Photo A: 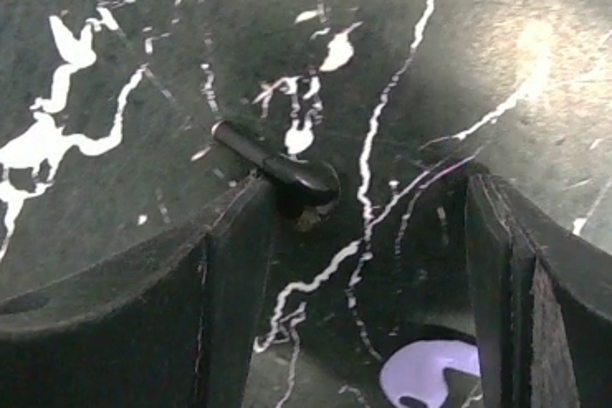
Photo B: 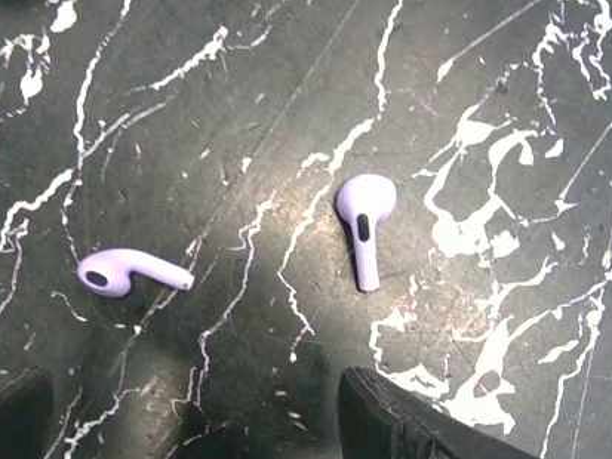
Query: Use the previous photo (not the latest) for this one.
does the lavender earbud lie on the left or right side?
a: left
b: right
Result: b
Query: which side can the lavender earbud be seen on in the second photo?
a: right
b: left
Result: b
